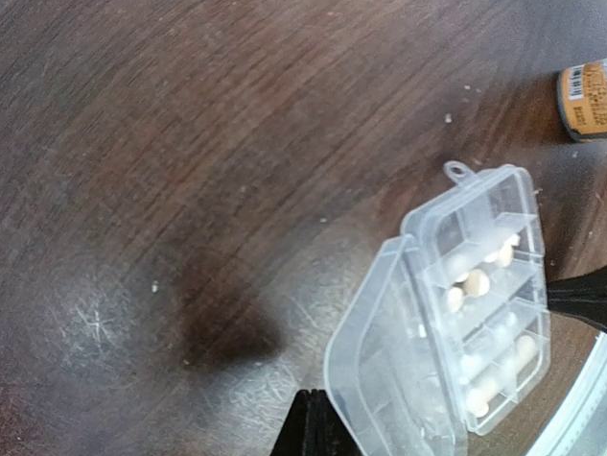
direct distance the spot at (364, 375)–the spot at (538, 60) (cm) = 20.1
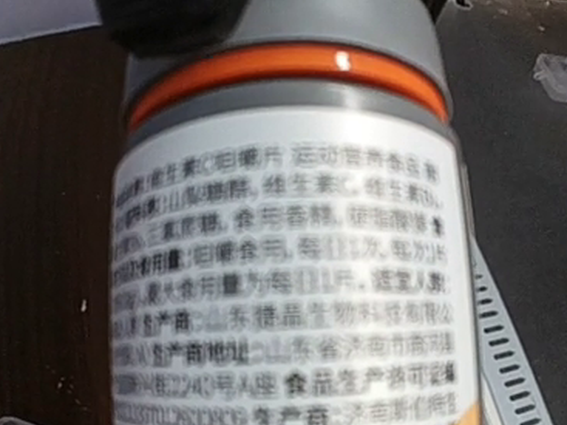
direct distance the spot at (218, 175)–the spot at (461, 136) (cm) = 47.3
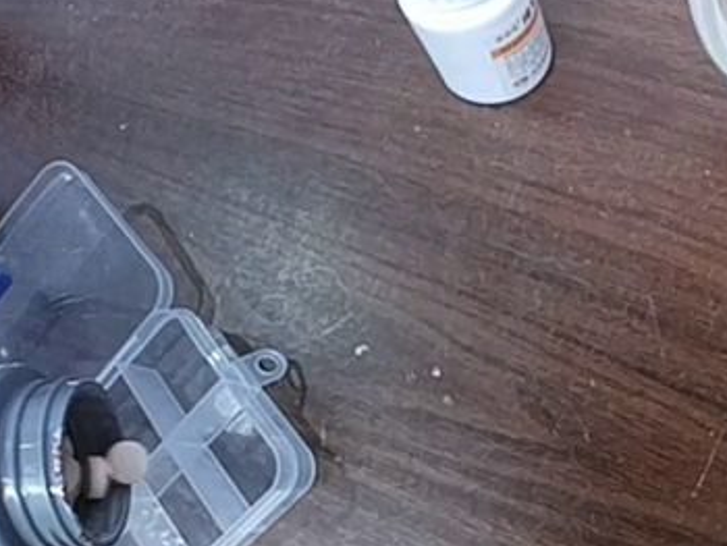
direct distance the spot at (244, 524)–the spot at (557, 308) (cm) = 9.9
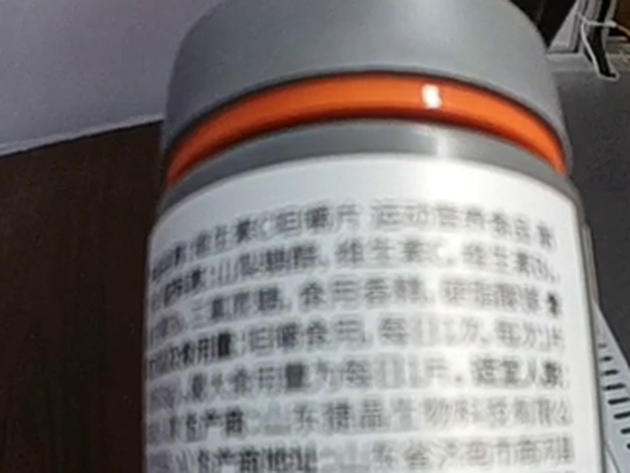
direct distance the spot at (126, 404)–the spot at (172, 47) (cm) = 39.3
